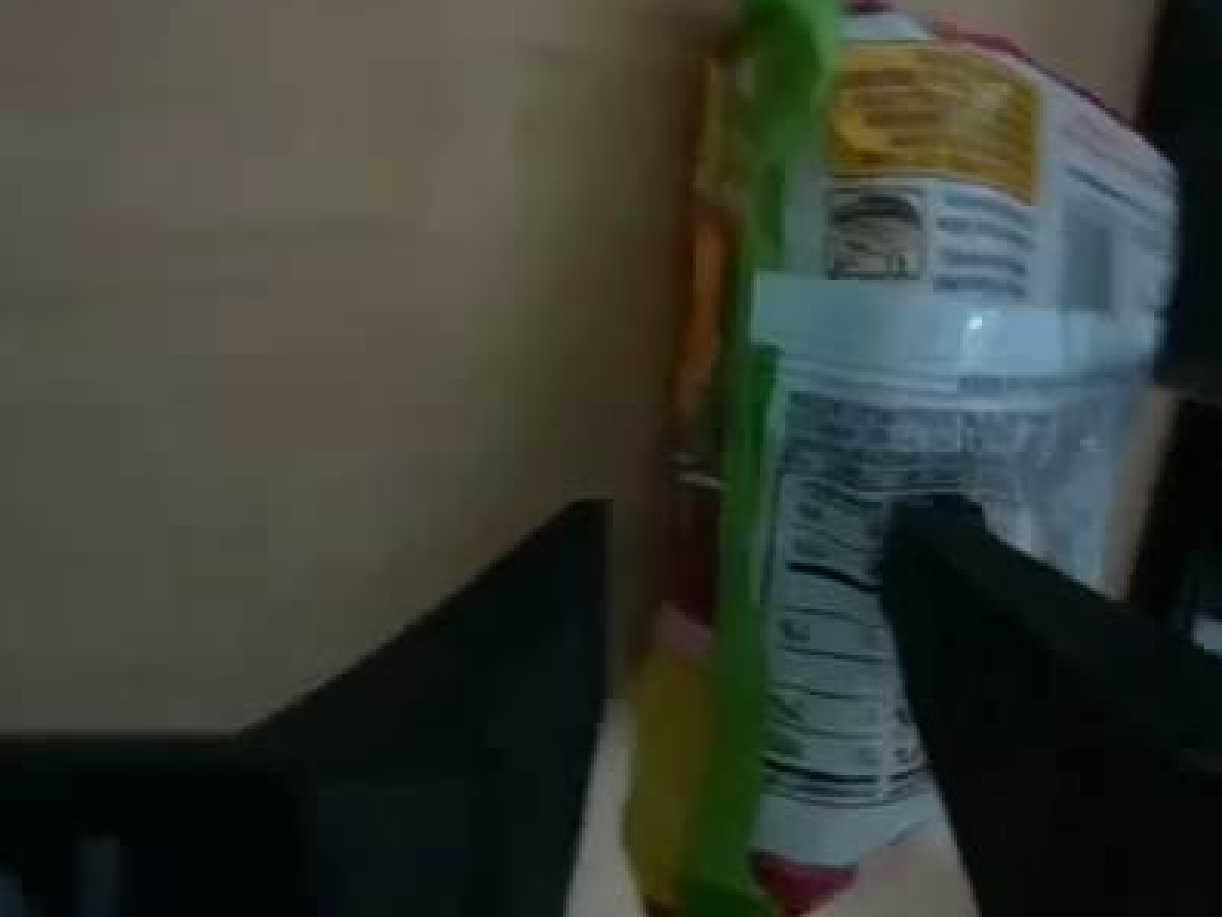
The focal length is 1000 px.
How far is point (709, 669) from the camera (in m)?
0.105
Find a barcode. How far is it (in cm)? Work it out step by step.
Location: (1088, 229)
Edges: (1086, 207), (1086, 309)
Apparent size = 309 - 207 = 102 px
True size ~ 1.2 cm
Depth = focal length * true size / apparent size = 1000 * 1.2 / 102 = 11.8 cm
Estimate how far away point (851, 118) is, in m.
0.098
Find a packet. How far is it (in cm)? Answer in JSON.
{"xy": [931, 263], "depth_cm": 9.8}
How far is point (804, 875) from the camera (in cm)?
10.5
